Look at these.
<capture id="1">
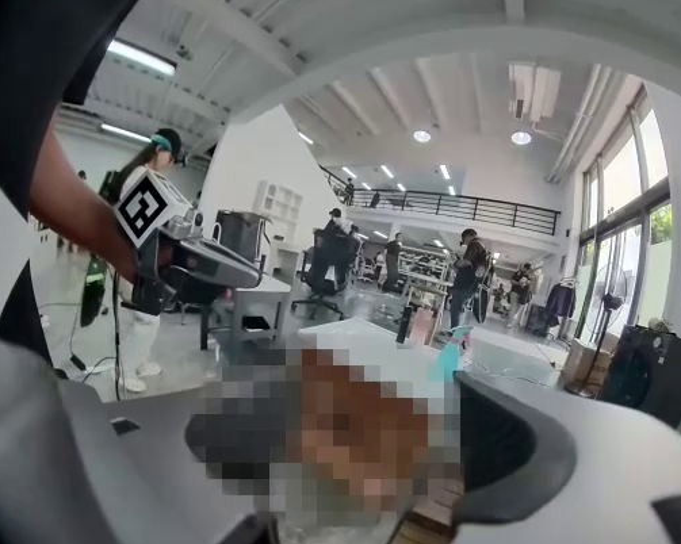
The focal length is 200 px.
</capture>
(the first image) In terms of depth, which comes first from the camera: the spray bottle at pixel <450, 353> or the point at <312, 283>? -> the spray bottle at pixel <450, 353>
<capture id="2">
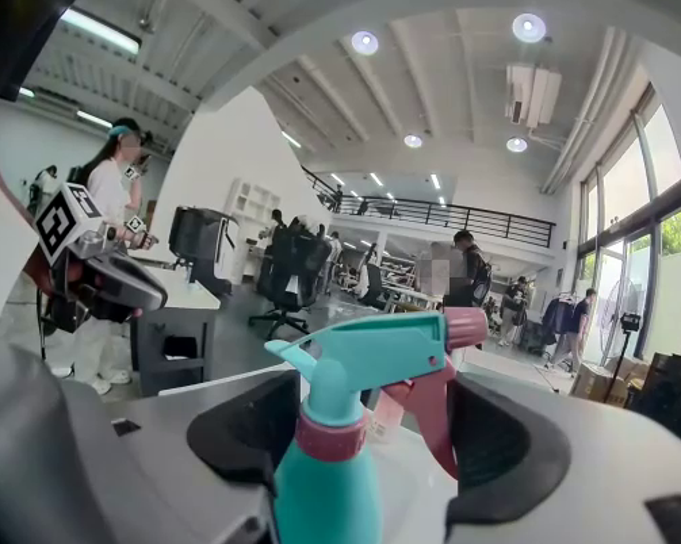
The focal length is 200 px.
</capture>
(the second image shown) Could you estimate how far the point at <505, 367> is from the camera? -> ~2.48 metres
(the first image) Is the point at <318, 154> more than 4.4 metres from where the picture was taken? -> yes
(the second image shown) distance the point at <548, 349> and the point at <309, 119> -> ~11.27 metres
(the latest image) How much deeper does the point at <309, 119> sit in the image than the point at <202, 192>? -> ~4.36 metres
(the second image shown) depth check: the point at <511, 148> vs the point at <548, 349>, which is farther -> the point at <511, 148>
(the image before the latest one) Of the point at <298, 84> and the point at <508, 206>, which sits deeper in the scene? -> the point at <508, 206>
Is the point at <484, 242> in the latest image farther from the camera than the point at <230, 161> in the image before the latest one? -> yes
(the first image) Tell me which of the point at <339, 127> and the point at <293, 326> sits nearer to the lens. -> the point at <293, 326>
